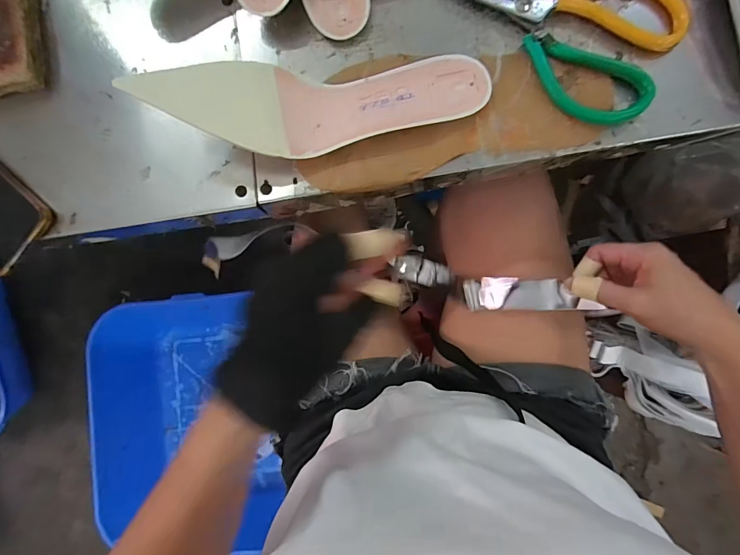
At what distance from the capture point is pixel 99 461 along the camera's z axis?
906 millimetres

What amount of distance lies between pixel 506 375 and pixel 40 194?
1.581ft

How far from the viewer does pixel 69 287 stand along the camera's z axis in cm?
109.4

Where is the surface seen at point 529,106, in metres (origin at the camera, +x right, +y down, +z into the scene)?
(0.126, -0.135, 0.300)

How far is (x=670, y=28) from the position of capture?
29.5cm

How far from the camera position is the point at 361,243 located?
0.228m

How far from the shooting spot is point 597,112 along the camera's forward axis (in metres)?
0.298

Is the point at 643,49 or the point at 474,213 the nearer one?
the point at 643,49

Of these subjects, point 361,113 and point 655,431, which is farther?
point 655,431

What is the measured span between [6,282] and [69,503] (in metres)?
0.673

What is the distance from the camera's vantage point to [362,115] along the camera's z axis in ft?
1.001

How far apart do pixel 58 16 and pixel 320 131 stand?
27.6cm

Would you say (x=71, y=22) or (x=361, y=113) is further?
(x=71, y=22)

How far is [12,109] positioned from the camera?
1.122 ft

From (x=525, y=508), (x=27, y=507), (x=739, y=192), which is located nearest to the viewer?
(x=525, y=508)

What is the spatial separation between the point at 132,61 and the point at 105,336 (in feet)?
2.586

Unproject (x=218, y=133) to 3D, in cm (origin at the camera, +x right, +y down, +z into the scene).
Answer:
(-11.9, -11.4, 29.9)

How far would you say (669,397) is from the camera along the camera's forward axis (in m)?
0.527

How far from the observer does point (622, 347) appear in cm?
56.8

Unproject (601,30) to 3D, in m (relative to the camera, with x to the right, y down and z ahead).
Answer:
(0.183, -0.195, 0.300)

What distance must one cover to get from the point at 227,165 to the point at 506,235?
0.288 meters

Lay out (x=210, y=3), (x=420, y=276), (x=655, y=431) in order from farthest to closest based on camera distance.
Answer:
1. (x=655, y=431)
2. (x=420, y=276)
3. (x=210, y=3)

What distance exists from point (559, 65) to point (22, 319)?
1.349 meters
